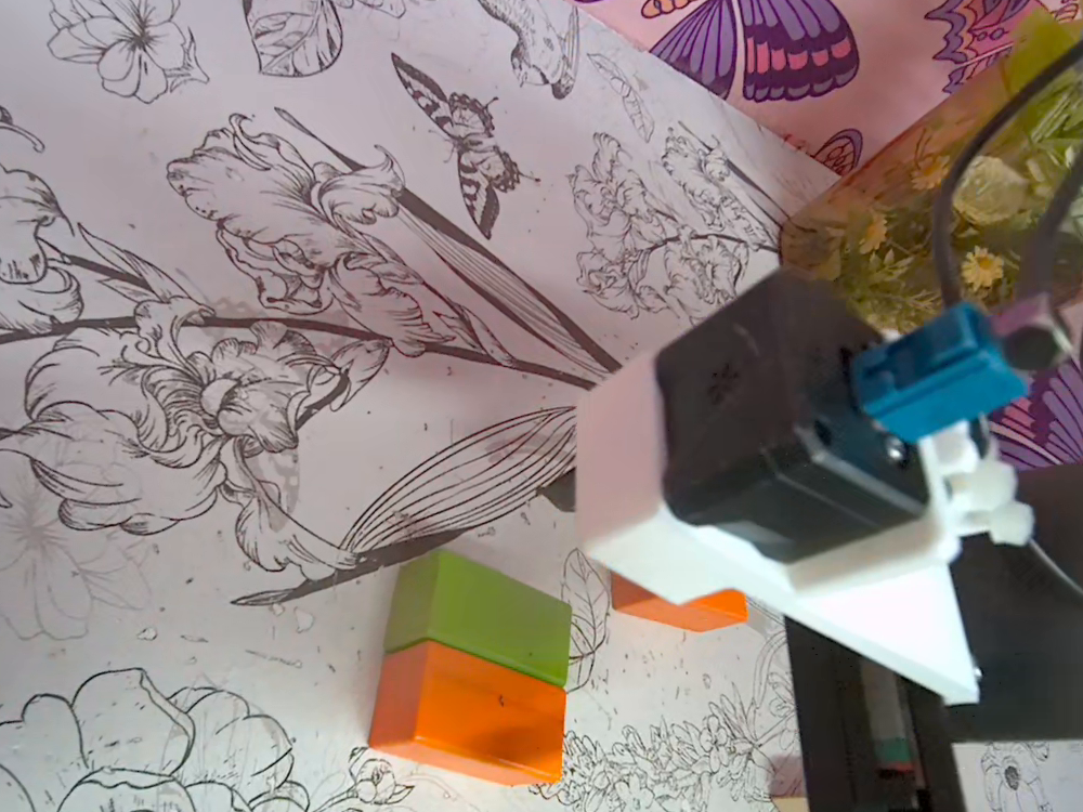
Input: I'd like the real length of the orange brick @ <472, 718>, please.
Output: Looks like 6.5 centimeters.
